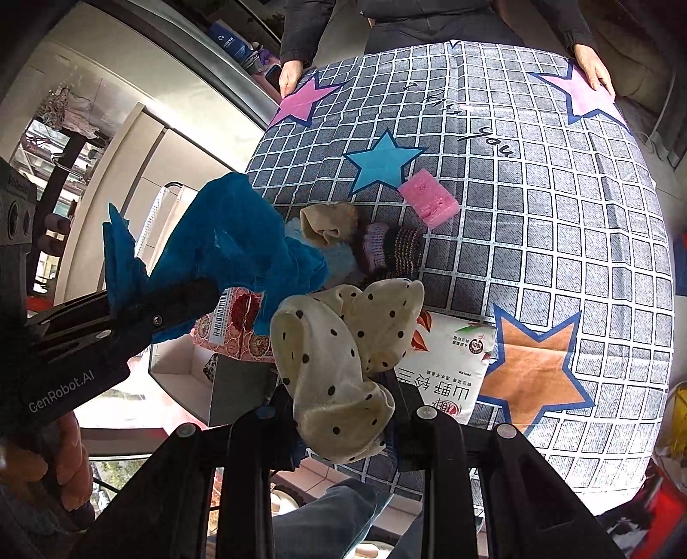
Find the distance between the spot at (201, 86) and the camera. (in millimeters) Just the number.
Answer:
889
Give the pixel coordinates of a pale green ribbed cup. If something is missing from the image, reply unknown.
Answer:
unknown
Do you have the cream polka-dot scrunchie in sight?
Answer:
yes
